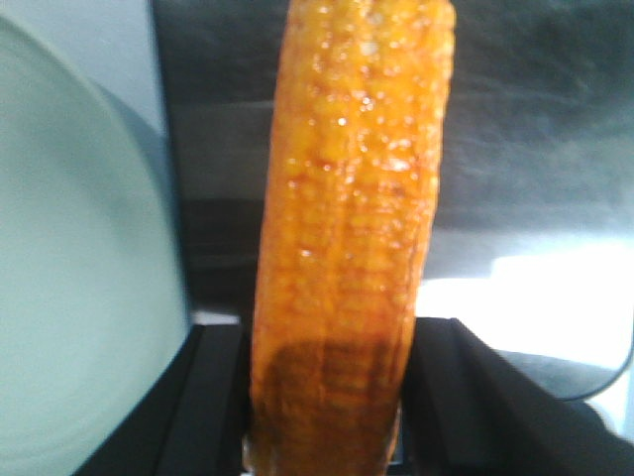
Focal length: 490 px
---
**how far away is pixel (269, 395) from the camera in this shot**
4.1 inches

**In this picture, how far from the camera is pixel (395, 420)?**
4.2 inches

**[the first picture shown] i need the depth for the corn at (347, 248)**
3.7 inches

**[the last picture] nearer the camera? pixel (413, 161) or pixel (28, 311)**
pixel (413, 161)

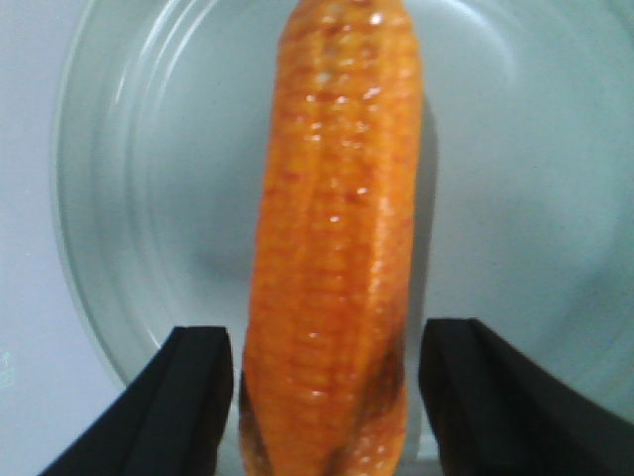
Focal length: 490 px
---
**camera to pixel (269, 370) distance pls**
4.7 inches

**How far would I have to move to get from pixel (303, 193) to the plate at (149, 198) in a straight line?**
3.0 inches

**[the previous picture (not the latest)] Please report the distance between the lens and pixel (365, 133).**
3.6 inches

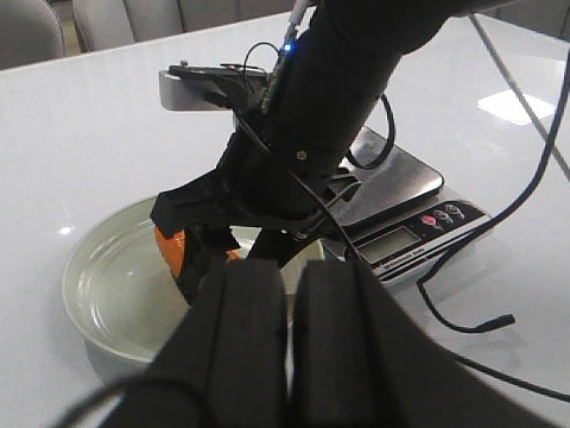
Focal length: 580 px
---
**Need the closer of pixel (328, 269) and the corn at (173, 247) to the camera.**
pixel (328, 269)

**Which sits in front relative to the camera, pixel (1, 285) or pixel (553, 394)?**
pixel (553, 394)

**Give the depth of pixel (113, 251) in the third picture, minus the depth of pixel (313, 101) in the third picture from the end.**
15.4 inches

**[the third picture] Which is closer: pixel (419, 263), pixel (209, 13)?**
pixel (419, 263)

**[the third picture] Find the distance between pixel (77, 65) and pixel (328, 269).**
32.5 inches

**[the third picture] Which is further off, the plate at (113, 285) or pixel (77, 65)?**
pixel (77, 65)

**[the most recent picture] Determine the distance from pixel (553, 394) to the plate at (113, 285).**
12.6 inches

